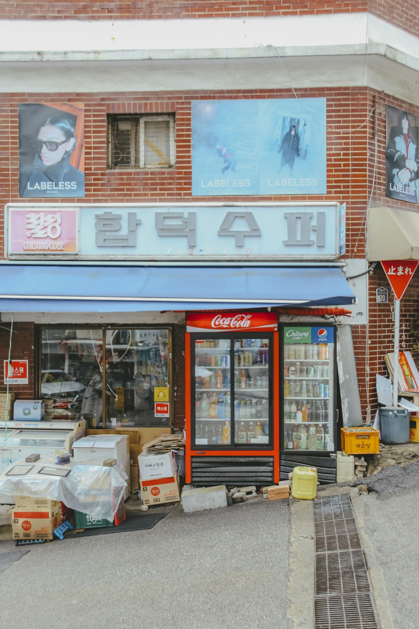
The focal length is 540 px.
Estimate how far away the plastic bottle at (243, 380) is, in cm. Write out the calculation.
Opposite edges: (242, 369), (243, 389)
Actual size ≈ 31.2 cm
Size in the image = sqrt((243 - 242)^2 + (389 - 369)^2) = 20 px
Distance from the camera = focal length * actual size / size in the image = 540 * 31.2 / 20 = 842.4 cm
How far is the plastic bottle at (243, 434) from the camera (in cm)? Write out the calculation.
Opposite edges: (242, 421), (243, 444)
Actual size ≈ 35.9 cm
Size in the image = sqrt((243 - 242)^2 + (444 - 421)^2) = 23 px
Distance from the camera = focal length * actual size / size in the image = 540 * 35.9 / 23 = 842.9 cm
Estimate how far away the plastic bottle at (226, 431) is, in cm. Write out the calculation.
Opposite edges: (226, 421), (226, 444)
Actual size ≈ 35.3 cm
Size in the image = 444 - 421 = 23 px
Distance from the camera = focal length * actual size / size in the image = 540 * 35.3 / 23 = 828.8 cm
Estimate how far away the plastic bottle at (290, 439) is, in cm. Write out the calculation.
Opposite edges: (289, 430), (290, 449)
Actual size ≈ 29.2 cm
Size in the image = sqrt((290 - 289)^2 + (449 - 430)^2) = 19 px
Distance from the camera = focal length * actual size / size in the image = 540 * 29.2 / 19 = 829.9 cm
